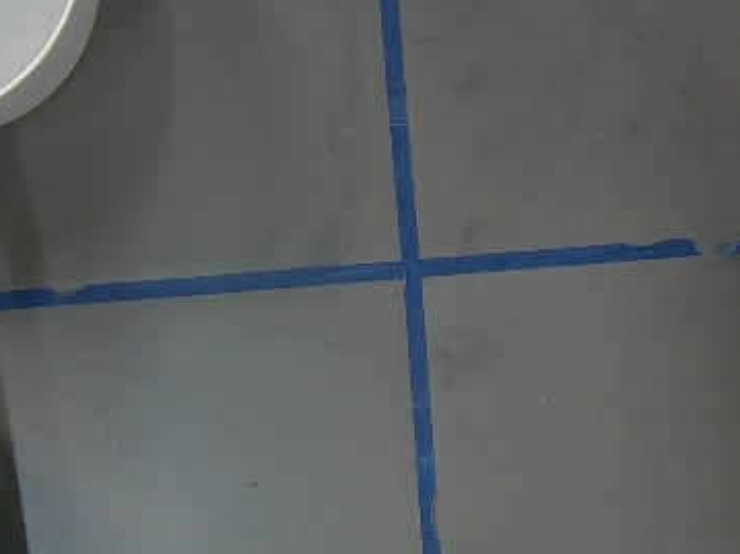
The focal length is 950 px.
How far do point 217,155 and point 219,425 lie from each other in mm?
144

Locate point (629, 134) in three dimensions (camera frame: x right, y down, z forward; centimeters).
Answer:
(13.9, -7.6, 50.2)

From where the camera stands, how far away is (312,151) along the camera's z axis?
512mm

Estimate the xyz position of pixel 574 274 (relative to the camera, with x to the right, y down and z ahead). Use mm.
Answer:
(110, -1, 506)

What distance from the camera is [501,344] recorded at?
0.509 meters

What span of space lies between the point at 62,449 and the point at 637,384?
1.023ft

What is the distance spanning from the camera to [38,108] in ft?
1.710

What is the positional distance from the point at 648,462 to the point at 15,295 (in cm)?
35.1

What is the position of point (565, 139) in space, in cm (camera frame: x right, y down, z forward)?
(10.4, -7.4, 50.4)

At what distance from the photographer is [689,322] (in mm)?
503

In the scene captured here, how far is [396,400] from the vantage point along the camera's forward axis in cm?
51.3

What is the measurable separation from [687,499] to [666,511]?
0.013 meters

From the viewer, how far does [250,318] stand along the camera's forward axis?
517 millimetres

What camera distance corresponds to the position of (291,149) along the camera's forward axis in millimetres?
513

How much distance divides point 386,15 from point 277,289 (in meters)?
0.156

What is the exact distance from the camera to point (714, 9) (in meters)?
0.497

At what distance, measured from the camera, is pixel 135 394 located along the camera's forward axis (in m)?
0.522

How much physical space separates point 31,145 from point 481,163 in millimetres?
238
